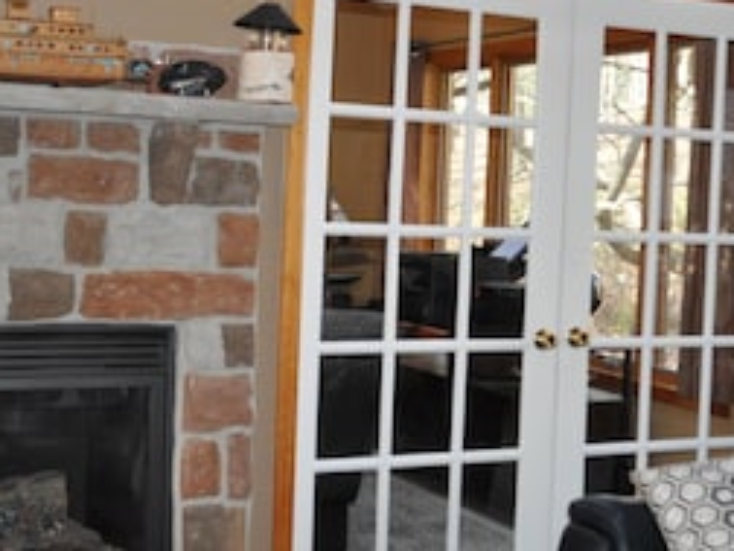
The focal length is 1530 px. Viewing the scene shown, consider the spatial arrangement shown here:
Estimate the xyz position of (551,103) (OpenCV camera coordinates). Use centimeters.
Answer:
(56, -52, 461)

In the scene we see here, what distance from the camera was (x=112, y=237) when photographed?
151 inches

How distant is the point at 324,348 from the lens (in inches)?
170

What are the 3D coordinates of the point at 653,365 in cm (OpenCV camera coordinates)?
(92, 29, 484)

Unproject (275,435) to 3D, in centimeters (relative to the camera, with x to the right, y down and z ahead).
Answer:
(-24, 43, 422)

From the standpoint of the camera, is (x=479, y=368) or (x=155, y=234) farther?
(x=479, y=368)

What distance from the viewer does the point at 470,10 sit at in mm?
4477

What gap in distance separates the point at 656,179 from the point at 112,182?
182 centimetres

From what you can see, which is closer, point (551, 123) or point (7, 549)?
point (7, 549)

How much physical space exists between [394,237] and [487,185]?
1.14ft

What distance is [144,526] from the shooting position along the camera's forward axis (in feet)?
12.9

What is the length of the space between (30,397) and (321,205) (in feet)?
3.11

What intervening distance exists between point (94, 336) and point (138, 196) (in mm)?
359

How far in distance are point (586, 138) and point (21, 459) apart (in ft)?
6.25

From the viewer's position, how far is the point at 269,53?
3.82 metres

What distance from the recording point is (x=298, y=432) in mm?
4286

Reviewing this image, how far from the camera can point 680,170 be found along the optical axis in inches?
191

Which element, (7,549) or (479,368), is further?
(479,368)

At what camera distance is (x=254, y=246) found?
3976mm

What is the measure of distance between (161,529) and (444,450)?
37.3 inches

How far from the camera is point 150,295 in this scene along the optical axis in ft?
12.7
